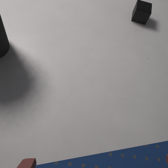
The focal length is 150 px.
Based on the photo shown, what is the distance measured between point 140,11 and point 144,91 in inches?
6.34

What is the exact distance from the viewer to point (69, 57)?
264 millimetres

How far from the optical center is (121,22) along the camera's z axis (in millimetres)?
314

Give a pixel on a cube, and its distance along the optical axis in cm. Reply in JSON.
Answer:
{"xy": [141, 12], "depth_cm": 29.4}

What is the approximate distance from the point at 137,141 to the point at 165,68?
14.5cm

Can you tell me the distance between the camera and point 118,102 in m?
0.235

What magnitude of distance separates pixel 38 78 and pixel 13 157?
110 millimetres

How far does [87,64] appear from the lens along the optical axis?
0.261 metres

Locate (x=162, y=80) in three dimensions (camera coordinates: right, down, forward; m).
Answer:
(0.137, -0.006, 0.259)

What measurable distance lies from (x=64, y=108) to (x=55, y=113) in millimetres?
14

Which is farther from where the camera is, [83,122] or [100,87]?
[100,87]

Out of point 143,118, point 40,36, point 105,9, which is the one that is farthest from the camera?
point 105,9

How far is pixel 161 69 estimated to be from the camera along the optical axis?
0.270 m

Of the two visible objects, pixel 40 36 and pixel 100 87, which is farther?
pixel 40 36

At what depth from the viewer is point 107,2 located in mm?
338

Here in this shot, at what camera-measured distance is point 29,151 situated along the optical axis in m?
0.197

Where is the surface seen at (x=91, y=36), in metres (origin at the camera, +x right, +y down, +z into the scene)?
(0.014, -0.090, 0.290)

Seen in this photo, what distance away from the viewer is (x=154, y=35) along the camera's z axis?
12.07 inches
